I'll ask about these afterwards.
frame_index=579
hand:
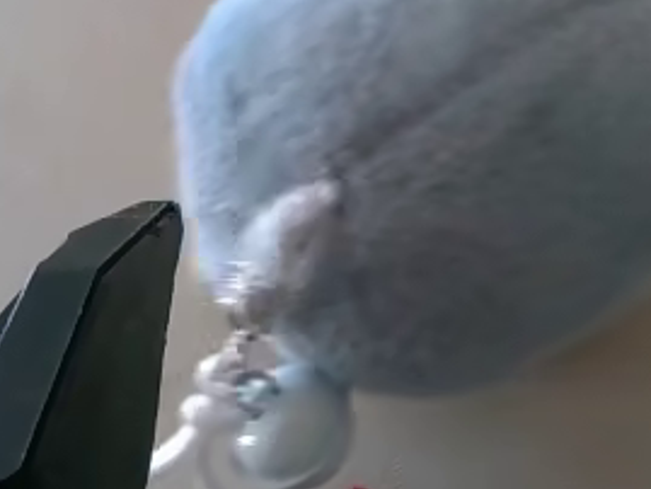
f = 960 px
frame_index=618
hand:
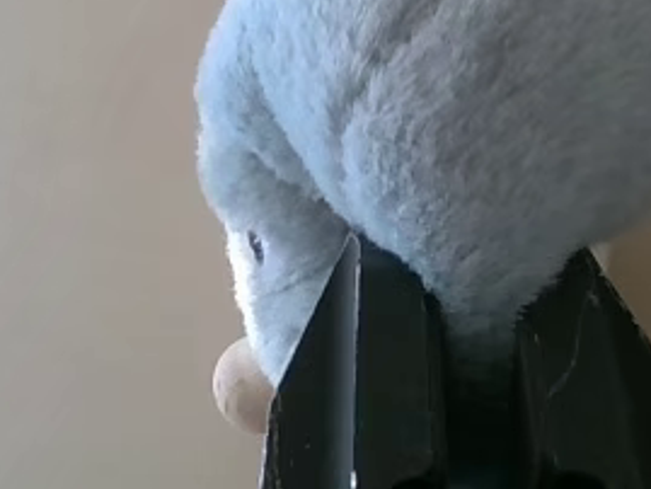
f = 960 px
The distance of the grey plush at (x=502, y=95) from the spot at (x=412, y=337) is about 2.5 cm.
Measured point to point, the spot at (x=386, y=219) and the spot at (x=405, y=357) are 1.5 cm apart.
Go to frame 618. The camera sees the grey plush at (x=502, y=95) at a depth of 9.2 cm.
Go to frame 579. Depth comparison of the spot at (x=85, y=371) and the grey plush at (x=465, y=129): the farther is the grey plush at (x=465, y=129).
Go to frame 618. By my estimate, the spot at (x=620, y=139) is 9.4 cm from the camera.
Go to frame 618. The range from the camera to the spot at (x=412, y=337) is 9.2 cm.
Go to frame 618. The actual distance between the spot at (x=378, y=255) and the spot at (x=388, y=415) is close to 2.2 cm.
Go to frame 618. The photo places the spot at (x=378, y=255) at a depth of 10.1 cm.
